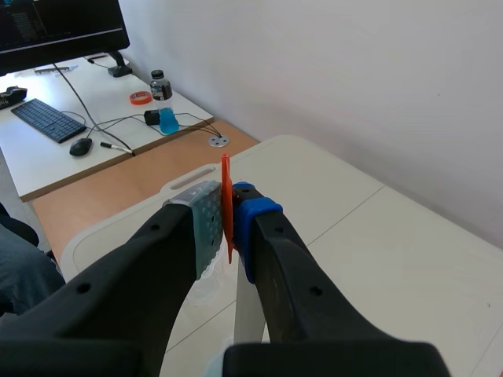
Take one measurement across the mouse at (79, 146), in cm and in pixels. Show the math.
Actual span ≈ 6.2 cm
Endpoints: (71, 146), (90, 146)
Apparent span = 90 - 71 = 19 px
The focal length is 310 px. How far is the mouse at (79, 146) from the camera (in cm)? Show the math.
Depth = focal length * actual span / apparent span = 310 * 6.2 / 19 = 101.2 cm
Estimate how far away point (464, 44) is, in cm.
51.1
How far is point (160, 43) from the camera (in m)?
1.33
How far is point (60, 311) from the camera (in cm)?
5.7
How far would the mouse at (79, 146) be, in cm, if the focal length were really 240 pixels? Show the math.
Depth = focal length * actual span / apparent span = 240 * 6.2 / 19 = 78.3 cm
